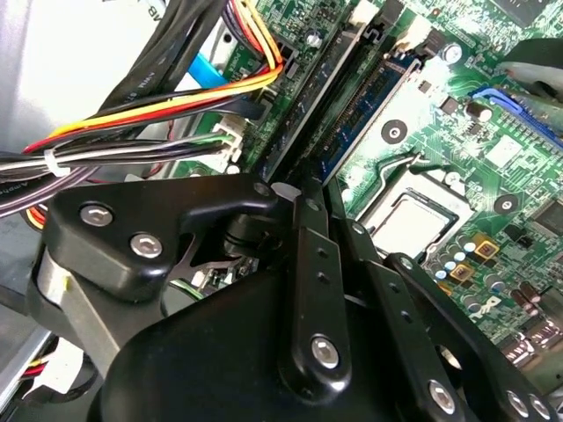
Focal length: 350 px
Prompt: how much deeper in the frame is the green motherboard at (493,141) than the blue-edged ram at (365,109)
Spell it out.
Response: Twenty-four millimetres

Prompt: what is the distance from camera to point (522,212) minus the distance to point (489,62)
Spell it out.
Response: Thirty-six millimetres

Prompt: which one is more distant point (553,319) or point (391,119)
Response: Point (553,319)

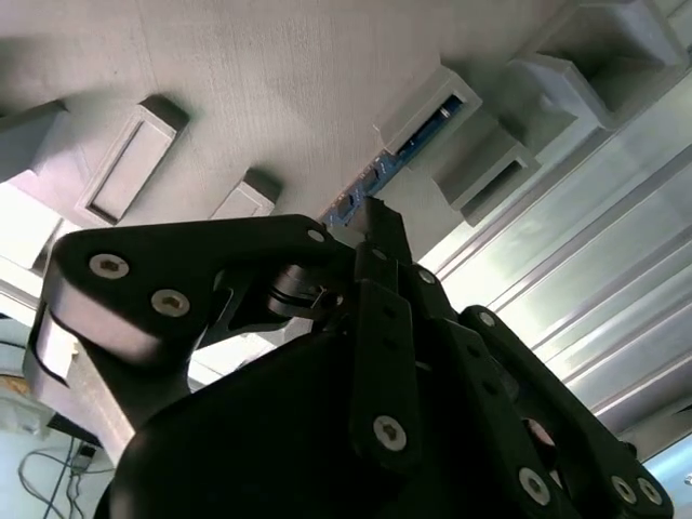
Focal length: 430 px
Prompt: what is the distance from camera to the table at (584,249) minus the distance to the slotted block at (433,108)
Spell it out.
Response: Sixty-eight millimetres

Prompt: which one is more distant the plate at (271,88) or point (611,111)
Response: The plate at (271,88)

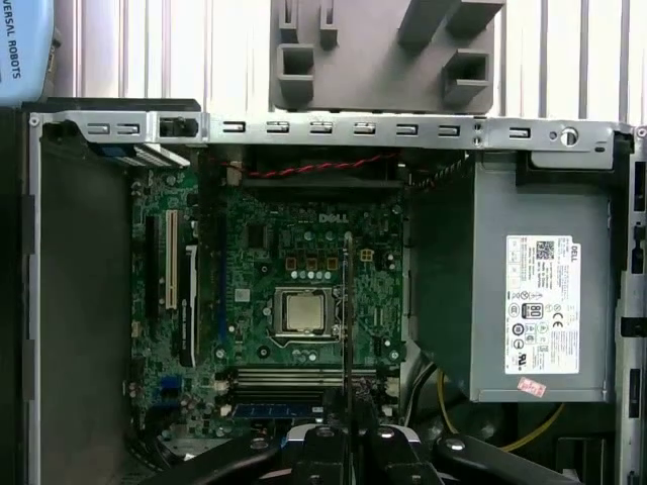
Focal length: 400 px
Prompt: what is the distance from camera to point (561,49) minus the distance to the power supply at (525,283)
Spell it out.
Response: One hundred fifty-four millimetres

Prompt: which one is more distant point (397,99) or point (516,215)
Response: Point (397,99)

